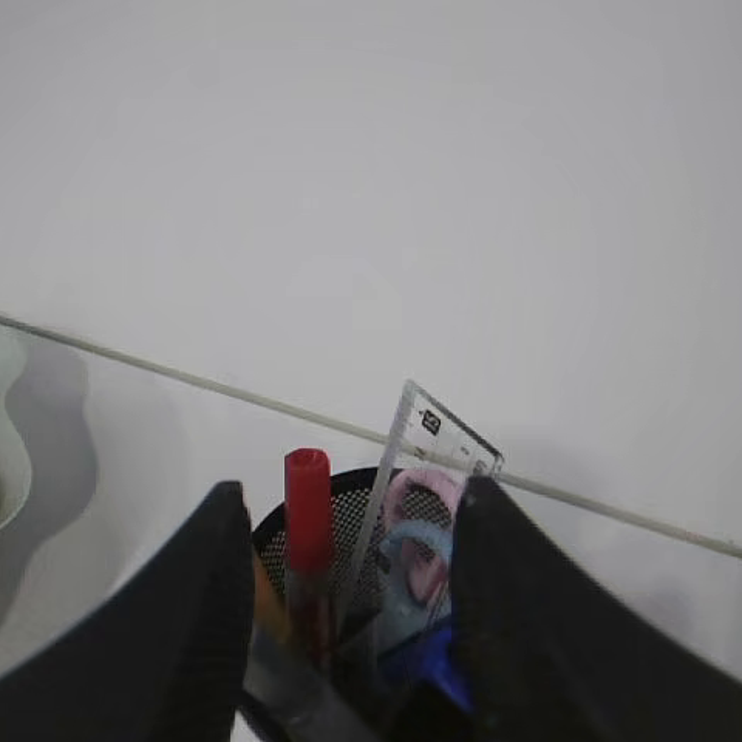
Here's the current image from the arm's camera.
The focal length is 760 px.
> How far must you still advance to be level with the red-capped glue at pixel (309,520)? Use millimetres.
58 millimetres
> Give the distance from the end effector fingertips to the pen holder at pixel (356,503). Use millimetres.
94 millimetres
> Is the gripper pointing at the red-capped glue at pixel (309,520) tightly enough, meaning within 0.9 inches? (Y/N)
N
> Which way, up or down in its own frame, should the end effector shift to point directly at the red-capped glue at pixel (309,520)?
down
